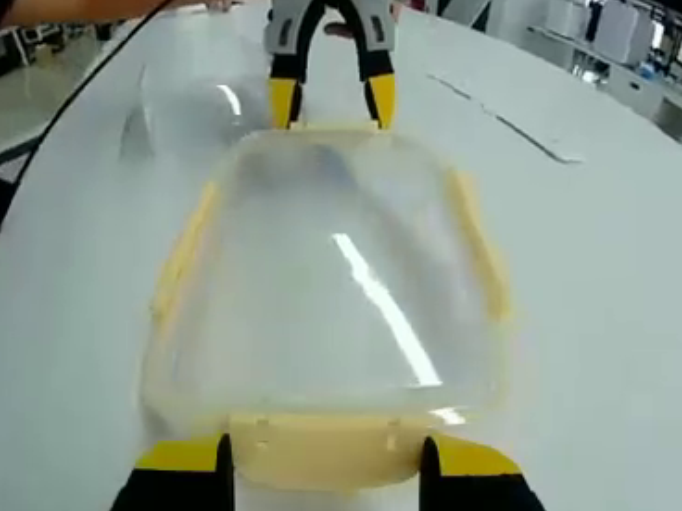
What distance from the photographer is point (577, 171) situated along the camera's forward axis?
1.314 ft

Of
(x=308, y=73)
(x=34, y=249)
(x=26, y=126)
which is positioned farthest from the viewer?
(x=26, y=126)

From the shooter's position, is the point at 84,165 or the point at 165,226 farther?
the point at 84,165

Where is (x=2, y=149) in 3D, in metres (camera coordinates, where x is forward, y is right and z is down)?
(0.496, -0.612, -0.204)

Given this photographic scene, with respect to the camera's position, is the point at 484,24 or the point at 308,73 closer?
the point at 308,73

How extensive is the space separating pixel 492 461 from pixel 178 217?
24.9 centimetres

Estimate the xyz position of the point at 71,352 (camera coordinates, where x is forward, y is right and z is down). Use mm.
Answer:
(172, -147, 52)

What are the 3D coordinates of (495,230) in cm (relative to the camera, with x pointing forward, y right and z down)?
(28.7, 11.9, -2.0)

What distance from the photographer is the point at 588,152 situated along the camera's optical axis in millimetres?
455

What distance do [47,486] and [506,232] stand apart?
0.336 meters

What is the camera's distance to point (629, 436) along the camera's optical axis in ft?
0.532

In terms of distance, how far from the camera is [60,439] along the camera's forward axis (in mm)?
136

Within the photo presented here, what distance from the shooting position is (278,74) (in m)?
0.262

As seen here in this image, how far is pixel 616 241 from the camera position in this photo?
0.302 m

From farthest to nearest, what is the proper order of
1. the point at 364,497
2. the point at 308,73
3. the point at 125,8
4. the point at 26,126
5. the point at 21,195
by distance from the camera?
the point at 26,126, the point at 308,73, the point at 125,8, the point at 21,195, the point at 364,497

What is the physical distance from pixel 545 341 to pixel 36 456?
0.286m

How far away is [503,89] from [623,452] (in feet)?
2.004

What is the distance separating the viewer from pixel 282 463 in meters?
0.114

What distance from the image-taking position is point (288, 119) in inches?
10.50

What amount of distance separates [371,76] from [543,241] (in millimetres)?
183

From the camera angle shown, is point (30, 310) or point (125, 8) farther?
point (125, 8)

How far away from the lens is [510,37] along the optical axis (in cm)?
252.4

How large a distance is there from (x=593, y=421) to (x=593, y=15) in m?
3.052
